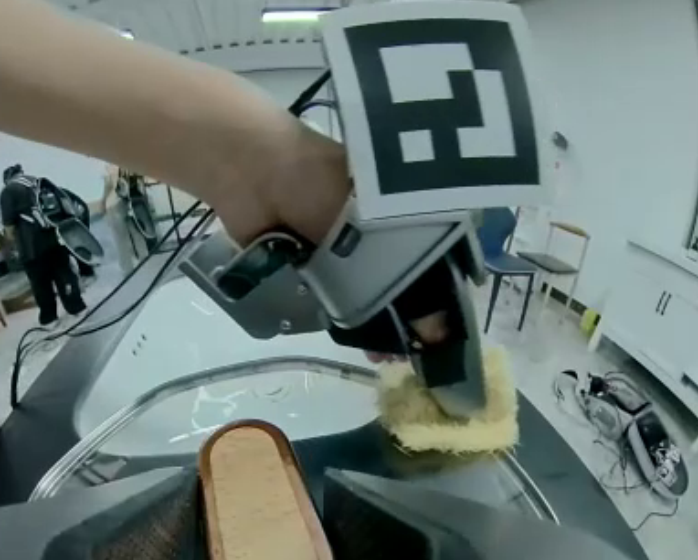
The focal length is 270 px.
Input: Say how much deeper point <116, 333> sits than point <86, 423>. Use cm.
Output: Subtracting the depth of point <86, 423> from that of point <116, 333> gives 14.1 centimeters.
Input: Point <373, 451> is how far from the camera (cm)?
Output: The picture puts point <373, 451> at a depth of 16.4 centimeters.
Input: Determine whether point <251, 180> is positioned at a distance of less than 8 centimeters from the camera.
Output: No.
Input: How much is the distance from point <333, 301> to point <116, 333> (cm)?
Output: The distance from point <333, 301> to point <116, 333> is 34.9 centimeters.
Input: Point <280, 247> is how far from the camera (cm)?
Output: The camera is separated from point <280, 247> by 12.7 centimeters.
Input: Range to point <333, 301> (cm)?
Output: Measured from the camera, point <333, 301> is 11.7 centimeters away.
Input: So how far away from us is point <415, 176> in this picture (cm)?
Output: The z-distance from the camera to point <415, 176> is 10.7 centimeters.
